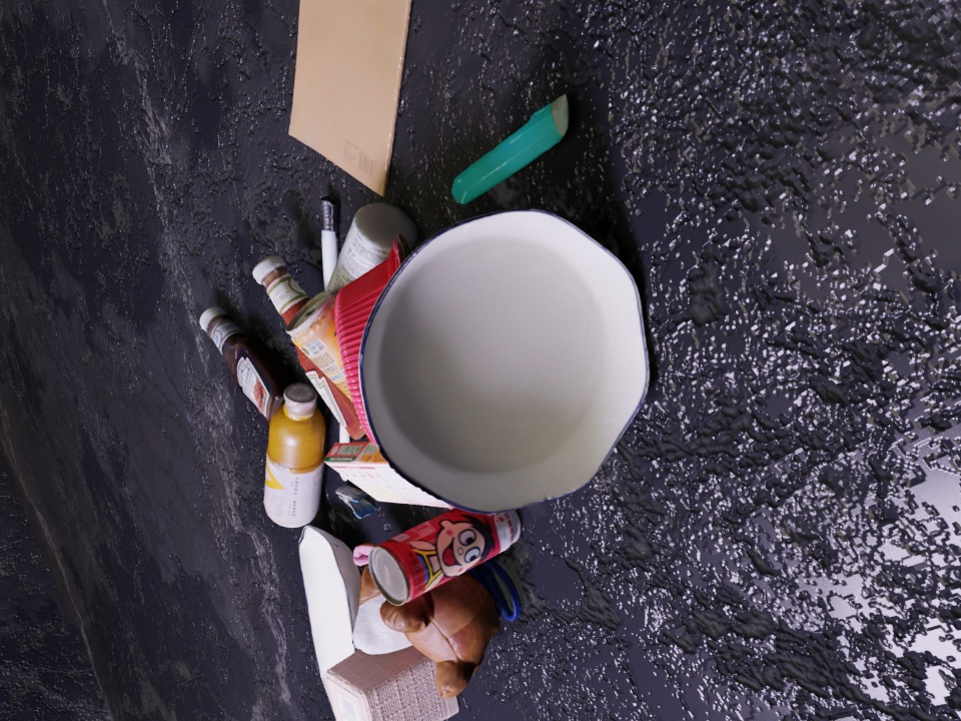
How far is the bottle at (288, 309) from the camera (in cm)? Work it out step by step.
Edge pixels: (265, 258), (361, 439)
Real size ~ 20.6 cm
Size in the image = sqrt((361 - 265)**2 + (439 - 258)**2) = 205 px
Focal length ~ 920 px
Distance from the camera = focal length * real size / size in the image = 920 * 20.6 / 205 = 92.4 cm
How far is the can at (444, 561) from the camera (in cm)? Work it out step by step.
Edge pixels: (375, 583), (517, 512)
Real size ~ 13.8 cm
Size in the image = sqrt((517 - 375)**2 + (583 - 512)**2) = 159 px
Distance from the camera = focal length * real size / size in the image = 920 * 13.8 / 159 = 79.8 cm
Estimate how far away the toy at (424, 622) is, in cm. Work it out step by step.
Edge pixels: (358, 619), (499, 619)
Real size ~ 13.6 cm
Size in the image = 499 - 358 = 141 px
Distance from the camera = focal length * real size / size in the image = 920 * 13.6 / 141 = 88.7 cm
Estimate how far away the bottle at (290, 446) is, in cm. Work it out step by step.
Edge pixels: (302, 383), (288, 528)
Real size ~ 16.9 cm
Size in the image = sqrt((302 - 288)**2 + (528 - 383)**2) = 146 px
Distance from the camera = focal length * real size / size in the image = 920 * 16.9 / 146 = 106.5 cm
